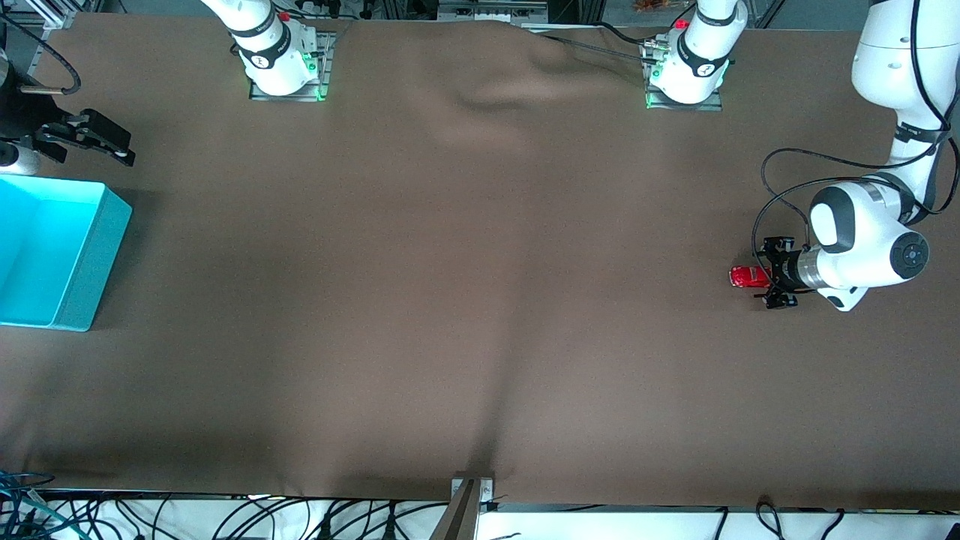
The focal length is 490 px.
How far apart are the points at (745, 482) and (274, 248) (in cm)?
111.3
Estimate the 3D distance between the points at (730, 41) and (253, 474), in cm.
134.9
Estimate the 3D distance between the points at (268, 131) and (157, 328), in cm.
52.9
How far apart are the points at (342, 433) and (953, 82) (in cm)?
114.3
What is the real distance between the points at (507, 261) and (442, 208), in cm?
20.2
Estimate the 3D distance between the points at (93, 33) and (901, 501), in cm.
219.9
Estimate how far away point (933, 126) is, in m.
0.711
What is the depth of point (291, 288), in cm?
109.2
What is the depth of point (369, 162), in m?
1.190
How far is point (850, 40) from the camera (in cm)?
131.1
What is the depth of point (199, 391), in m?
1.020
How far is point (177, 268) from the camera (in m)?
1.111
